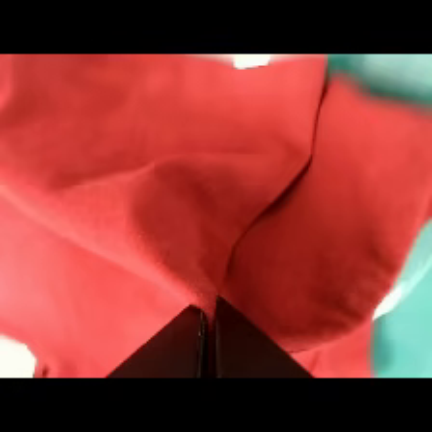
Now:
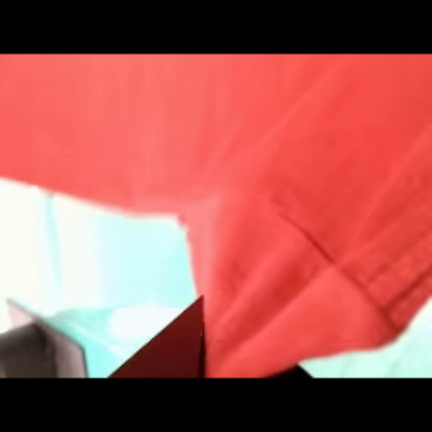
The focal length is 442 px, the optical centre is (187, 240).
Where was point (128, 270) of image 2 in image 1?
out of view
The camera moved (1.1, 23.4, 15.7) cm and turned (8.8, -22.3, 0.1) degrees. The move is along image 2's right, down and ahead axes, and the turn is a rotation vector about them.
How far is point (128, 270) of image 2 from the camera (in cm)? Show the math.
Same point in image 1: out of view, so can't triangulate
Depth by eye ≈ 43.5 cm
